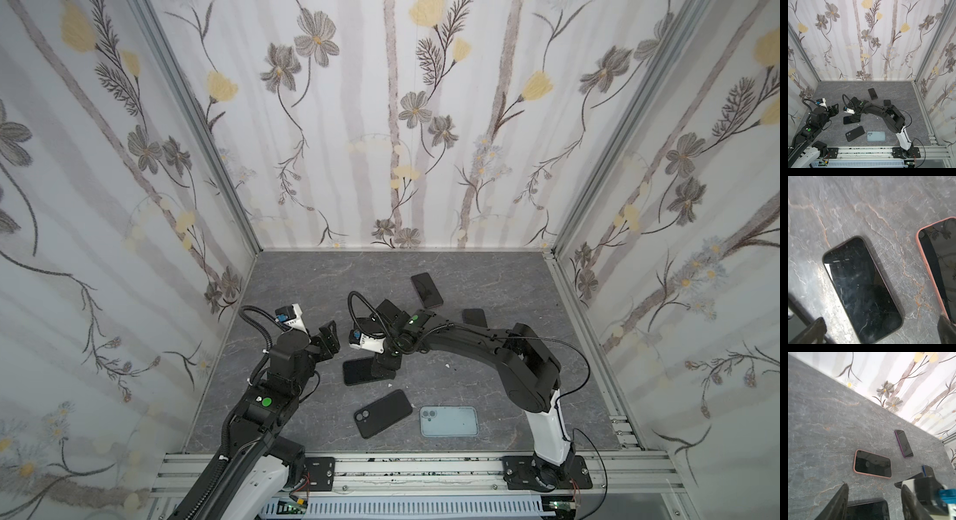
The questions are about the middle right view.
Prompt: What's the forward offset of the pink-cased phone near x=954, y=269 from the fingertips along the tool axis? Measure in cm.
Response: 8.7 centimeters

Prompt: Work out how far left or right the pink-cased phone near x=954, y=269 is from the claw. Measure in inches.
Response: right: 4.6 inches

